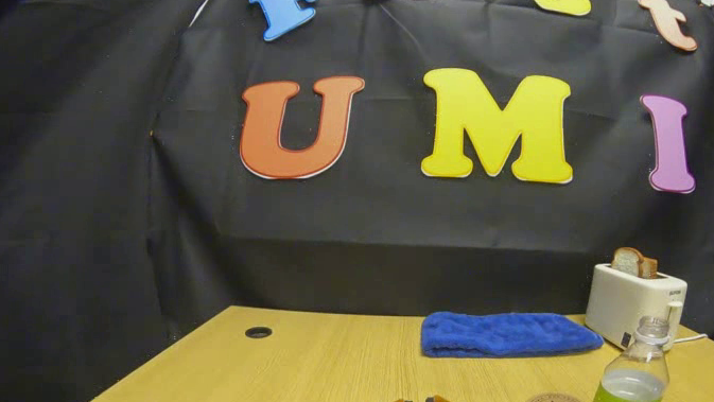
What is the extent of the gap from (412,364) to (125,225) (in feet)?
2.485

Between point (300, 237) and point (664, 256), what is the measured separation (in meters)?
0.880

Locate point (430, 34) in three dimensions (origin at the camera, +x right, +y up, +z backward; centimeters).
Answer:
(16.0, 49.4, -76.1)

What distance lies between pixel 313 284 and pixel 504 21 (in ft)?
2.936

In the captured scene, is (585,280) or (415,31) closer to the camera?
(585,280)

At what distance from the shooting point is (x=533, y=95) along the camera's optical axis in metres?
0.681

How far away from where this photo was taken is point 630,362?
154mm

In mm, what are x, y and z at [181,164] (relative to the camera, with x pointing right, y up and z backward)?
(-454, 125, -797)

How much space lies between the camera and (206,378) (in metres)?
0.406

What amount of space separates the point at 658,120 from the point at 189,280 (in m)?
1.268

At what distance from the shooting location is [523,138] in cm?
67.5

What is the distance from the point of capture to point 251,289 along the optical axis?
0.758 meters

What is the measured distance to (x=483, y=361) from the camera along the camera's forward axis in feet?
1.493

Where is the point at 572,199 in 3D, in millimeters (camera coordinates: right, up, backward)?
(463, 22, -633)

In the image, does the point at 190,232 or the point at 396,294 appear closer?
the point at 396,294

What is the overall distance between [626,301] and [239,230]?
830 millimetres

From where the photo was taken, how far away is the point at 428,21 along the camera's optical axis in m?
0.768

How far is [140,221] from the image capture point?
2.476 feet

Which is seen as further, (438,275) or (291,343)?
(438,275)

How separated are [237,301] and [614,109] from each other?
3.523 feet

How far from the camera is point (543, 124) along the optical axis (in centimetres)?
66.8
